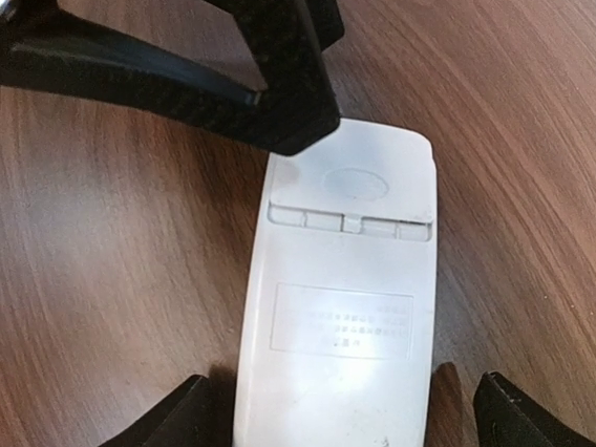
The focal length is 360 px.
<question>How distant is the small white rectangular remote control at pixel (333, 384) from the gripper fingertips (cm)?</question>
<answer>1.2 cm</answer>
